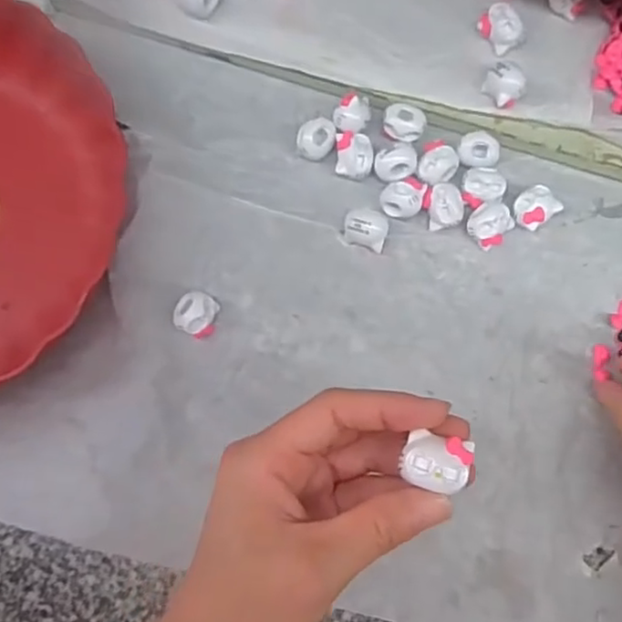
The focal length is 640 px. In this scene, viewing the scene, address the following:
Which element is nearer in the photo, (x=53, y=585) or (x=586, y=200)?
(x=53, y=585)

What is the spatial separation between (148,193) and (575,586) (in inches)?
12.90

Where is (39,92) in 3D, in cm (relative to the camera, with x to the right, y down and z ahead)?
(-16.2, -12.9, 41.2)

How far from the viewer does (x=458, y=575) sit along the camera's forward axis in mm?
332

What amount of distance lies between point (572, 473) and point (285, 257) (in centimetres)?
20.7

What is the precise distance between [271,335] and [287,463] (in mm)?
158

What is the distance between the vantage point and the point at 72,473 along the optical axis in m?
0.34

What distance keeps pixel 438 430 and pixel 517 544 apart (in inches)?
5.68

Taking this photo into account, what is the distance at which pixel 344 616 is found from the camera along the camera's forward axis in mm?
331

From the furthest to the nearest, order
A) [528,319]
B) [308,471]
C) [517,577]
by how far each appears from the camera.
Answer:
[528,319], [517,577], [308,471]

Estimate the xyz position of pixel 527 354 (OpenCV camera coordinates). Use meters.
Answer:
(0.127, 0.026, 0.359)

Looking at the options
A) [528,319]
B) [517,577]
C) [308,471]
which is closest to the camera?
[308,471]

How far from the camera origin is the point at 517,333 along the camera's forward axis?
0.36m

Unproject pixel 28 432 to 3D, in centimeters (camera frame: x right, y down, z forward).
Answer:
(-15.8, 7.1, 36.7)

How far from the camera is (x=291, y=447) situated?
8.87 inches

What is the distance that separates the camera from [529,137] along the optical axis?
38.3 centimetres

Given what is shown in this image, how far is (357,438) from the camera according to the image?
0.841 ft

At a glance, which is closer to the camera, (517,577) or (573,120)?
(517,577)

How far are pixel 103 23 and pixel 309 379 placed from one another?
262 millimetres

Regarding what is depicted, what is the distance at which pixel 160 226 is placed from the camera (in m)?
0.39

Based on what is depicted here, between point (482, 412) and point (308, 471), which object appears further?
point (482, 412)

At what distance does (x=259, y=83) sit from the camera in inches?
16.37

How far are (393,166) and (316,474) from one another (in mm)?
205
